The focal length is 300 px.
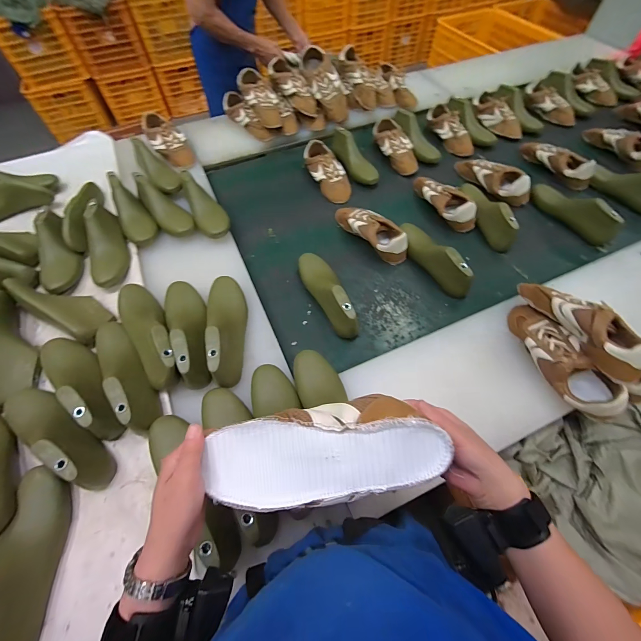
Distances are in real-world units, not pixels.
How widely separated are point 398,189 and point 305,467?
906mm

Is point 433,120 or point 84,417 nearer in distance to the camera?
point 84,417

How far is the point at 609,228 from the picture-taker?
2.626ft

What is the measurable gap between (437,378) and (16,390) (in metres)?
0.811

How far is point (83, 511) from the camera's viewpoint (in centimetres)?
49.3

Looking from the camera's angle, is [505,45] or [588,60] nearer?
[588,60]

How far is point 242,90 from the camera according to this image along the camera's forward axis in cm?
103.1

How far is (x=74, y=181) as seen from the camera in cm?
101.6

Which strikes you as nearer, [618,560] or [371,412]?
[371,412]

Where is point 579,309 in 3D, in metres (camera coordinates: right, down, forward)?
(0.451, -0.019, 0.535)

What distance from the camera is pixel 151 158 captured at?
882 mm

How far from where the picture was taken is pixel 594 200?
801mm

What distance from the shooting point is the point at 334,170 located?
0.955m

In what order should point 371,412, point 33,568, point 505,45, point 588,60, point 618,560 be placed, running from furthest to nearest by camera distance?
point 505,45
point 588,60
point 618,560
point 33,568
point 371,412

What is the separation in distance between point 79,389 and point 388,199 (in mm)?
920

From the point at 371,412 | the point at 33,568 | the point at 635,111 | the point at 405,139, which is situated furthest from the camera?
the point at 635,111

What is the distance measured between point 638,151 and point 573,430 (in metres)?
0.997

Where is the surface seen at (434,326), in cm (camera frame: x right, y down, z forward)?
(26.6, 1.5, 71.5)

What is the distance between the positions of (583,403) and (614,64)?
168.4cm

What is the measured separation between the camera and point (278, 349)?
0.639 m

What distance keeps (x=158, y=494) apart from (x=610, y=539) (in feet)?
2.564

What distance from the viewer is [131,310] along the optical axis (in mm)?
625

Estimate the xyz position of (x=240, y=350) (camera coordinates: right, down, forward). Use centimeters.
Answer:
(-16.3, 6.2, 61.5)
